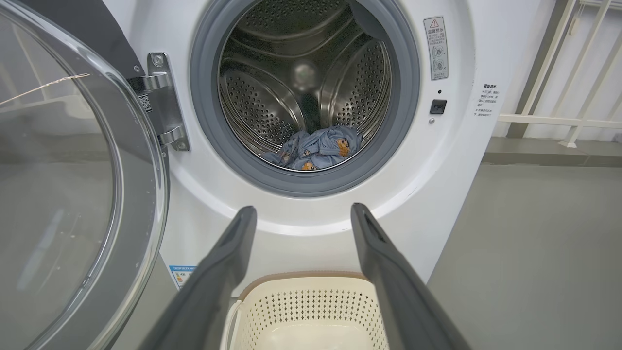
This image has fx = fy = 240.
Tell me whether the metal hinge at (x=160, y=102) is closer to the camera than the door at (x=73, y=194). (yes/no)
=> no
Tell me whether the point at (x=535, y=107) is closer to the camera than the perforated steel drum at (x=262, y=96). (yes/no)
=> no
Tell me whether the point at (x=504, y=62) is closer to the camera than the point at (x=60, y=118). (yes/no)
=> no
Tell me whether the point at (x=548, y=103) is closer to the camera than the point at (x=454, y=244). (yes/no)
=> no
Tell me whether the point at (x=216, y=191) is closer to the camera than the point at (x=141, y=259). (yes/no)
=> no
